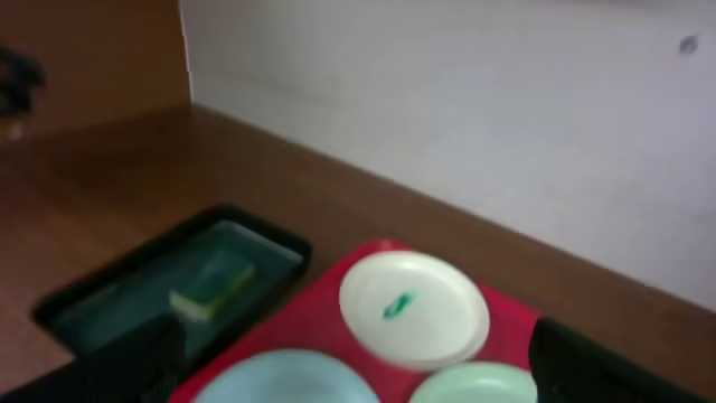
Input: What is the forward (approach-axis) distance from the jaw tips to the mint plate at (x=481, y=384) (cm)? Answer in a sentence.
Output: The approach-axis offset between the TCP and the mint plate at (x=481, y=384) is 19.4 cm.
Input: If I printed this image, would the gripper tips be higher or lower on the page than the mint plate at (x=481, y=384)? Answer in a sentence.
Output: The gripper tips are higher in the image.
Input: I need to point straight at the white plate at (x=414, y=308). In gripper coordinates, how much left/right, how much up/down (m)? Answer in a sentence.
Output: The in-plane displacement from the gripper axis to the white plate at (x=414, y=308) amounts to 0.076 m right and 0.254 m down.
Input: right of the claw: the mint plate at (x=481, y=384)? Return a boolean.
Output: True
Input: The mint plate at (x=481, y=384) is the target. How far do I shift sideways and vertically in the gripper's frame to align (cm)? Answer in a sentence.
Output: The sideways and vertical offset from the gripper's axis to the mint plate at (x=481, y=384) is 13.2 cm right and 26.3 cm down.
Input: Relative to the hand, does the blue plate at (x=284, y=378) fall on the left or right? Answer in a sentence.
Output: Measured against the claw, the blue plate at (x=284, y=378) lies left.
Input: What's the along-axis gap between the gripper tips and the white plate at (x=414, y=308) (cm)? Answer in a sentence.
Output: The approach-axis offset between the TCP and the white plate at (x=414, y=308) is 30.2 cm.
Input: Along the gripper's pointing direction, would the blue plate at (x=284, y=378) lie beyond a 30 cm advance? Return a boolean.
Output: False
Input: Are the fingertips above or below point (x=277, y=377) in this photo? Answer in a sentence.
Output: In the photo, the fingertips are above point (x=277, y=377).
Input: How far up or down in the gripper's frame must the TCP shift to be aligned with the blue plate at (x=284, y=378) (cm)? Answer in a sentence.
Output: In the gripper's own frame, the vertical correction needed to align with the blue plate at (x=284, y=378) is 24.9 cm down.
